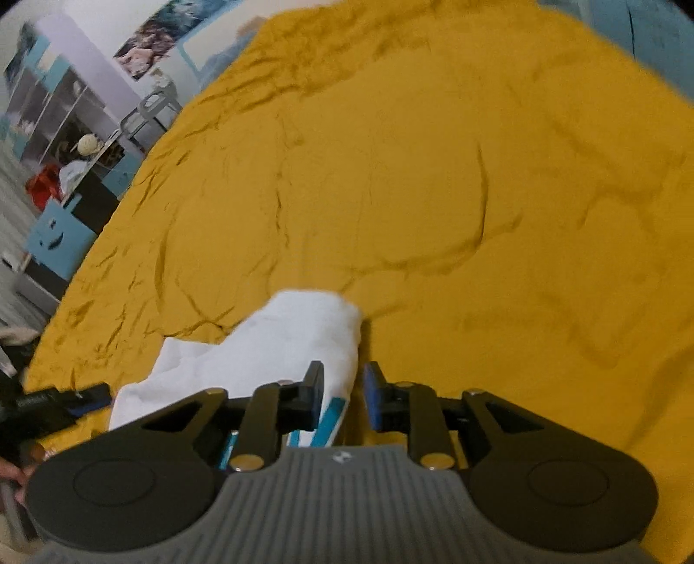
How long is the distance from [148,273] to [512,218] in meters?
0.558

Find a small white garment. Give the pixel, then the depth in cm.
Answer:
[278,343], 22.0 cm

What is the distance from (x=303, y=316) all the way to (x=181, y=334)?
22.0 cm

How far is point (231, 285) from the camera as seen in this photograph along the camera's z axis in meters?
0.364

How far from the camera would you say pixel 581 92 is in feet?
0.887

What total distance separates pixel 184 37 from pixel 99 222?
1402mm

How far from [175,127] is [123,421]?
1.164 m

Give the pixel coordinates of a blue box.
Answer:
(54, 239)

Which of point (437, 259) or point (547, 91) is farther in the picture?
point (547, 91)

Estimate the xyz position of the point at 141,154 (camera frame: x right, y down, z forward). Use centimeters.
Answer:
(-123.4, -84.7, 159.7)

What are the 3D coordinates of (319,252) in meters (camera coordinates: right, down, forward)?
(-0.022, -0.039, 0.318)

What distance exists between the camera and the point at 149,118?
144.0 cm

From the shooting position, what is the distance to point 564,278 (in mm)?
183

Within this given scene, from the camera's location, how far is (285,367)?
20.3 centimetres

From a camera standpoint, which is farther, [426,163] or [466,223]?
[426,163]

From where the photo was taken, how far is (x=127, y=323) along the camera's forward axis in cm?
44.8

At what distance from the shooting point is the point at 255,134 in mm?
655

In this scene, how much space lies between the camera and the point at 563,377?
146 millimetres

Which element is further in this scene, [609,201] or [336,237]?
[336,237]

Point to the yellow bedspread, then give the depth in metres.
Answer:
(434, 182), 0.299 metres
